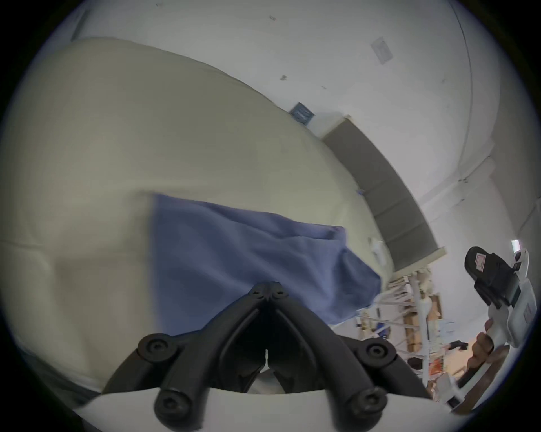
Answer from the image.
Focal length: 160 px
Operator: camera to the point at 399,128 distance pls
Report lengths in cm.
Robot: 121.7 centimetres.
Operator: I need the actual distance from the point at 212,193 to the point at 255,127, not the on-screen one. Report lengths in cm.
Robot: 32.3 centimetres.
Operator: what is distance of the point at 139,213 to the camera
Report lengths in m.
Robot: 0.124 metres.
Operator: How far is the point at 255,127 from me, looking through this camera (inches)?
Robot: 16.7 inches.
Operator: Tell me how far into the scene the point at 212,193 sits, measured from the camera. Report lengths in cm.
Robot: 20.2 centimetres.
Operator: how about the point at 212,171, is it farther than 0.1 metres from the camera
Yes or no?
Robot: Yes.
